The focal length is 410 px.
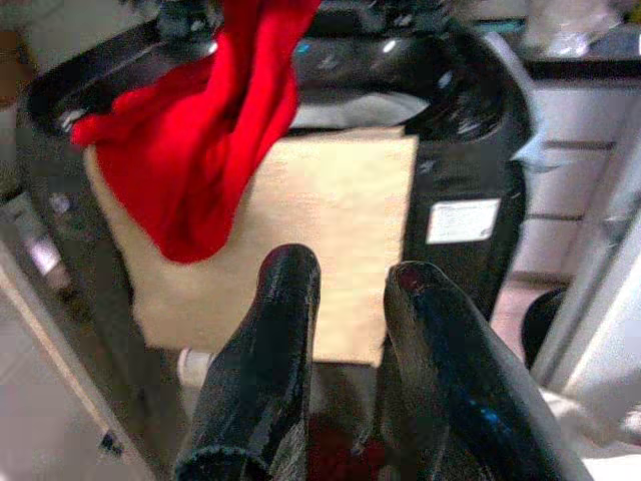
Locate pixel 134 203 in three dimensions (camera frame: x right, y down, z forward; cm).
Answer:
(-18.5, -3.2, 40.5)

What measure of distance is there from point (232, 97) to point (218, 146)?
0.161 feet

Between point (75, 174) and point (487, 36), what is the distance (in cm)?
53.5

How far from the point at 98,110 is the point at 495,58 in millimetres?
488

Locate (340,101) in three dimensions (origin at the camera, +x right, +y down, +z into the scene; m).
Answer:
(0.045, -0.270, 0.812)

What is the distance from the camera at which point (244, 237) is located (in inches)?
16.75

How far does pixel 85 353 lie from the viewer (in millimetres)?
628

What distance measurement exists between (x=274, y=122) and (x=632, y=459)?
35.4cm

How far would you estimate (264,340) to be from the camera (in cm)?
6.5

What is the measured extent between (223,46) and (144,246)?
23.2cm

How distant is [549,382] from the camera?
0.444 metres

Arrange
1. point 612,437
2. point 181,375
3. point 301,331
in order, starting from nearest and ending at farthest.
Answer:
point 301,331 < point 612,437 < point 181,375

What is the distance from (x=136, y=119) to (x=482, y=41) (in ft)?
1.402

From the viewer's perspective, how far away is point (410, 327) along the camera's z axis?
0.078m

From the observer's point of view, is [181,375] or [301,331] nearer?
[301,331]

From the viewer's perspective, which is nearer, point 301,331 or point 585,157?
point 301,331

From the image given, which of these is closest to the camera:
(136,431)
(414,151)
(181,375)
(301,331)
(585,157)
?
(301,331)

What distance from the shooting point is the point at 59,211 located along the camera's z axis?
466 millimetres

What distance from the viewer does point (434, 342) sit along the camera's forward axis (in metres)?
0.067

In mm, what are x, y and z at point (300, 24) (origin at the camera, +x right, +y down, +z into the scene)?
(-17, -212, 402)

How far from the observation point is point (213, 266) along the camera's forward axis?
0.448 metres

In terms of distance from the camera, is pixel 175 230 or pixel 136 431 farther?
pixel 136 431

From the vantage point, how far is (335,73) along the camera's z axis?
2.364ft
